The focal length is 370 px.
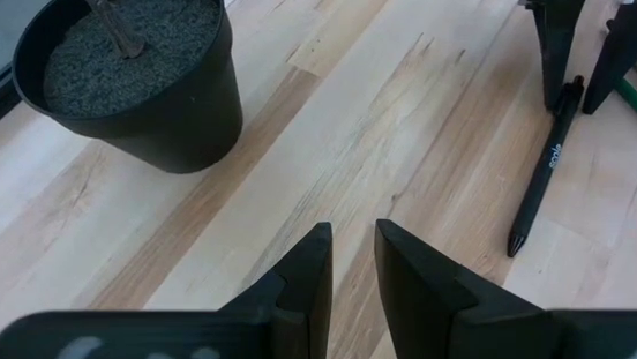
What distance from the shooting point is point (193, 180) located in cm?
27.1

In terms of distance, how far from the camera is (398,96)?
0.928 feet

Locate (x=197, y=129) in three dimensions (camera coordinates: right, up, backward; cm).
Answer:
(-7.3, 3.0, -22.5)

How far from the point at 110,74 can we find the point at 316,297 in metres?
0.205

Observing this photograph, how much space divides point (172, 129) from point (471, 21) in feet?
0.832

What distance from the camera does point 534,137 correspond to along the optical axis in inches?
10.06

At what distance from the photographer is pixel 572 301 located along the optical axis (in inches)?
8.25

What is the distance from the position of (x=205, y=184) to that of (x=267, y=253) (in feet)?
0.232

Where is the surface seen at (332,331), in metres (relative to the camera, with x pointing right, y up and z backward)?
(0.008, -0.088, -0.217)

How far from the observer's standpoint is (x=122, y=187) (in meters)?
0.275

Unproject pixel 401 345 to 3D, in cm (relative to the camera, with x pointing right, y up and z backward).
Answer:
(1.8, -3.7, -8.4)

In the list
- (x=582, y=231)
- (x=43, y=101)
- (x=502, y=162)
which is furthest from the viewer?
(x=502, y=162)

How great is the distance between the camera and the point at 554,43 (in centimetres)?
23.7

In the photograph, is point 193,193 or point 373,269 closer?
point 373,269

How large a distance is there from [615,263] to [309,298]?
23.3 centimetres

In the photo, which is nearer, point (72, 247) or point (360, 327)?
point (360, 327)

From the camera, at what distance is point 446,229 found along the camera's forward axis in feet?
0.772

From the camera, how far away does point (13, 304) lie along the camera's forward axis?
24.5cm

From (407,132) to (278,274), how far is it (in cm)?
21.6

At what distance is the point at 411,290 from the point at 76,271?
0.841 ft

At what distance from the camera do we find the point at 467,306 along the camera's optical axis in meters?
0.059

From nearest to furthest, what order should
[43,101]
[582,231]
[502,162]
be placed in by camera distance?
1. [43,101]
2. [582,231]
3. [502,162]

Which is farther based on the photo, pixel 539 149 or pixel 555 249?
pixel 539 149
